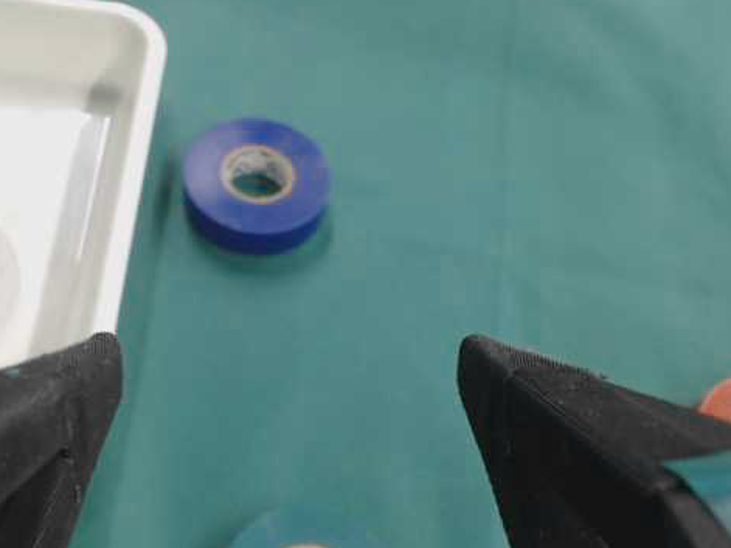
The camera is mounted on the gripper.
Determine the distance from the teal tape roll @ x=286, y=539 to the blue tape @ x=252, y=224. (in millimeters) 158 millimeters
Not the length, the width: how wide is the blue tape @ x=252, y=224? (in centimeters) Something like 7.2 centimeters.
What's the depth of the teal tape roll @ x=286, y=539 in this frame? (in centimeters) 40.1 centimeters from the camera.
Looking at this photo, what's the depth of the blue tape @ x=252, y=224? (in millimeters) I'd estimate 480 millimeters.
